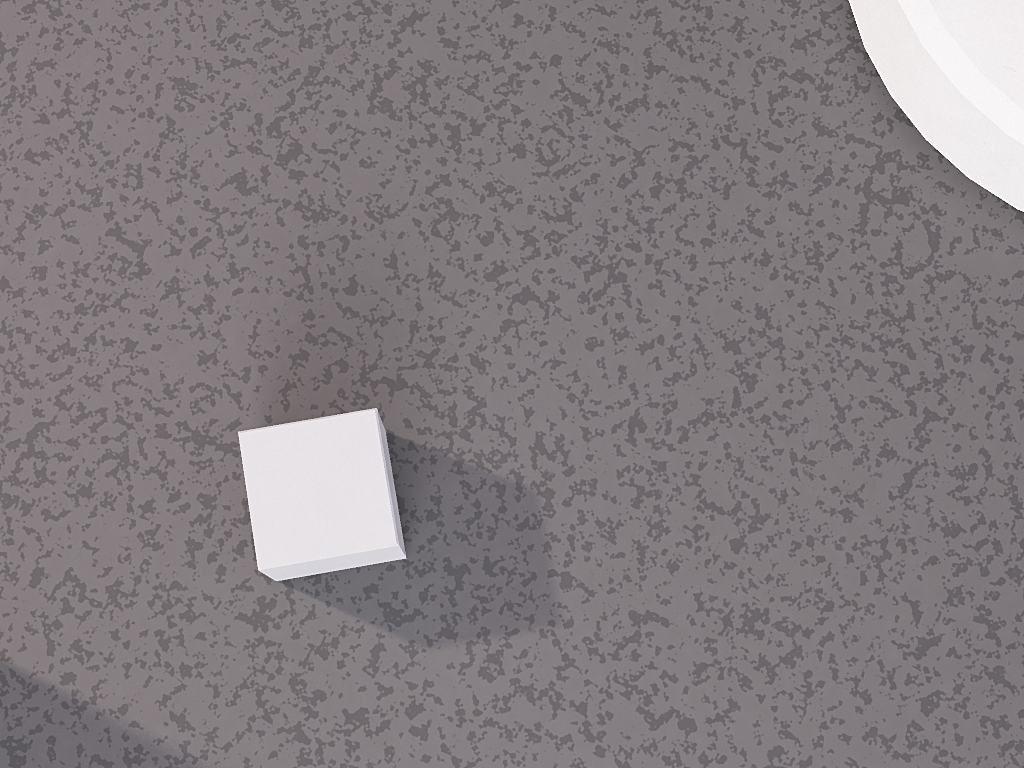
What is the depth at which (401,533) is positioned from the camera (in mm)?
335

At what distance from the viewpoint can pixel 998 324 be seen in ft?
1.150

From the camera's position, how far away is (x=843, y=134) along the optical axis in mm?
359

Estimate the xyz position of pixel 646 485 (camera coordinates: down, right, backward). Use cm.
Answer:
(2.1, 2.8, -34.3)

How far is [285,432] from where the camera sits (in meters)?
0.317

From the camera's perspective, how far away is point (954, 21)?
32.7 cm

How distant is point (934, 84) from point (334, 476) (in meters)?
0.146

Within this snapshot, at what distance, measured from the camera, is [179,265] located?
1.152 ft

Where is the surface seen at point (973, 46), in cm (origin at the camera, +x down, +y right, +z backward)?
(-6.7, 9.2, -32.6)

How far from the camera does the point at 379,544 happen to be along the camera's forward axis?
0.313 m

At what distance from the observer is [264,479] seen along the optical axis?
0.315 meters

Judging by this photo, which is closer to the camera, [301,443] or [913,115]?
[301,443]

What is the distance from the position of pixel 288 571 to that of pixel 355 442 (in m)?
0.030

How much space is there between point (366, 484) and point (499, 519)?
38 millimetres

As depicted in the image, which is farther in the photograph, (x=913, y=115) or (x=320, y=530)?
(x=913, y=115)

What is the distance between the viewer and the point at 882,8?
341 mm

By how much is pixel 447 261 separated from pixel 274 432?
6.0 cm

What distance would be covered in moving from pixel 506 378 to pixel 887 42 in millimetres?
107

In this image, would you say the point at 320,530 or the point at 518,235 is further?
the point at 518,235

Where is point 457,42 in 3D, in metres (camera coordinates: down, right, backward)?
(-0.075, -0.012, -0.362)
